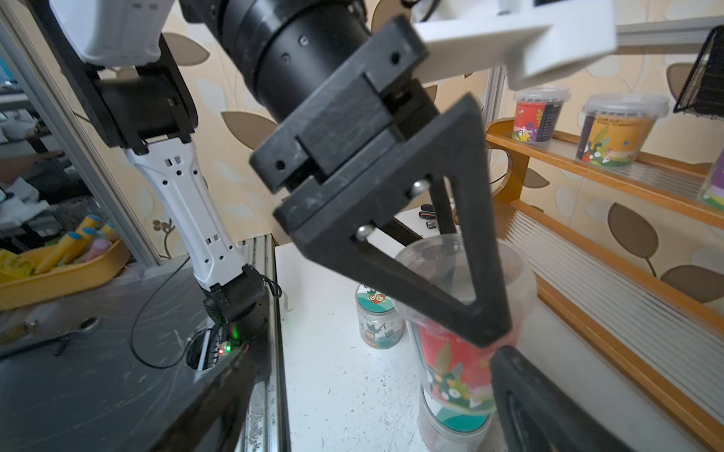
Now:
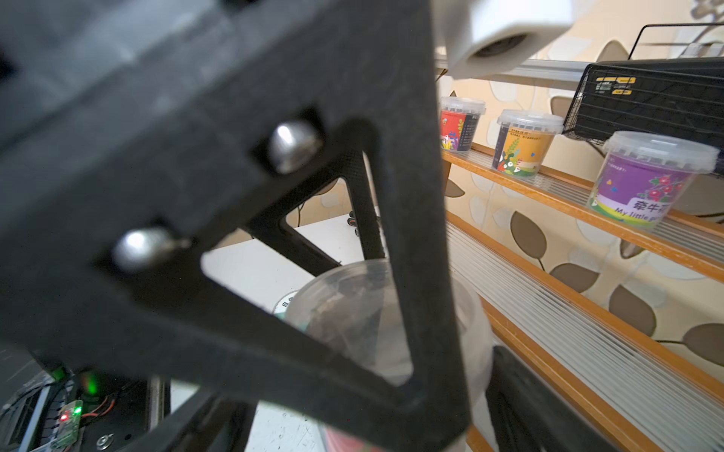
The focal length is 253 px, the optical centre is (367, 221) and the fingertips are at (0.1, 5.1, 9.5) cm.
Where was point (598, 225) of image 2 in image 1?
[708, 221]
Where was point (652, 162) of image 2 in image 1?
out of view
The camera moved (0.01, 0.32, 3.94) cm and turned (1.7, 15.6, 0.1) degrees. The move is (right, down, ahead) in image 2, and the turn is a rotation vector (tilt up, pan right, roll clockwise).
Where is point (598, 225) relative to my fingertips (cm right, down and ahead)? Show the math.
Match in image 1: (708, 221)
Lens distortion: small
Corrected for the turn = (708, 221) rotated by (-1.7, -15.6, -0.1) degrees = (564, 227)
Shift in x = 564 − 598 = -34 px
Pixels from centre = 564 − 367 = 197 px
Depth = (focal length × move right − pixels from centre × move ahead) ÷ shift = (253 × 0.01 − 197 × 3.94) ÷ (-34) = (2.53 − 776.18) ÷ (-34) = -773.65 ÷ (-34) = 22.8 cm
Right of the camera = (x − centre x) × depth ÷ focal length = (598 − 367) × 22.8 ÷ 253 = 20.8 cm
Down from the camera = (y − centre y) × depth ÷ focal length = (225 − 221) × 22.8 ÷ 253 = 0.4 cm
Offset = (right, down, depth) − fingertips = (20.8, 0.4, 22.8) − (0.1, 5.1, 9.5) = (20.7, -4.7, 13.3) cm
Is that point where the fingertips would close? no
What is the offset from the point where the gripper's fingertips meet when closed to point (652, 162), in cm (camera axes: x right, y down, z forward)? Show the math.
Match in image 1: out of view, so can't triangulate
Depth ≈ 20.3 cm
Right of the camera ≈ 22.9 cm
Down from the camera ≈ -4.4 cm
Offset = (right, down, depth) − fingertips = (22.9, -4.4, 20.3) − (0.1, 5.1, 9.5) = (22.8, -9.5, 10.8) cm
Is that point where the fingertips would close? no
